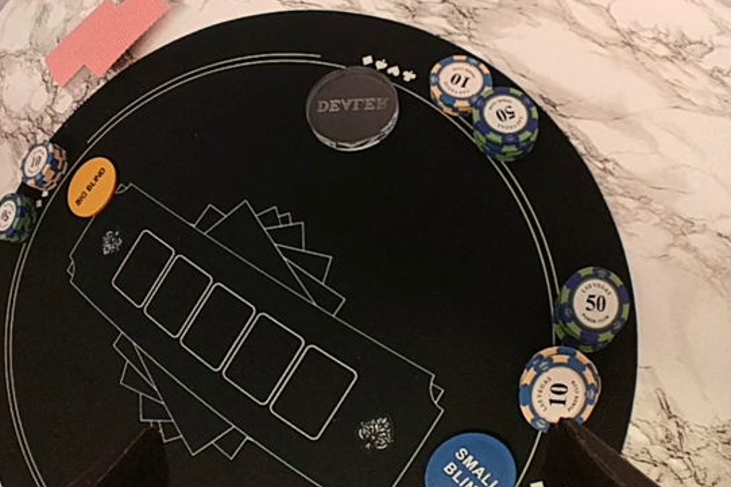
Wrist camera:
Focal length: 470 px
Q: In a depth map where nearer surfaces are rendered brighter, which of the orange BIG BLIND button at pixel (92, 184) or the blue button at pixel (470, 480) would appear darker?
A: The orange BIG BLIND button.
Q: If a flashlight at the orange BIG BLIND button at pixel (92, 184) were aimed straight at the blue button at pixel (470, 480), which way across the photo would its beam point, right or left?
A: Right.
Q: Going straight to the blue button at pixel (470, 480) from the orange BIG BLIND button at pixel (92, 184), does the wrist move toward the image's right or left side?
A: Right.
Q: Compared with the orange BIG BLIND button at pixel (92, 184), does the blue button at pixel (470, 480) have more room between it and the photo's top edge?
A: Yes.
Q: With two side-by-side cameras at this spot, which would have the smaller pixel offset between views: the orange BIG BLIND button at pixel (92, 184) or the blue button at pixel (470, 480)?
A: The orange BIG BLIND button.
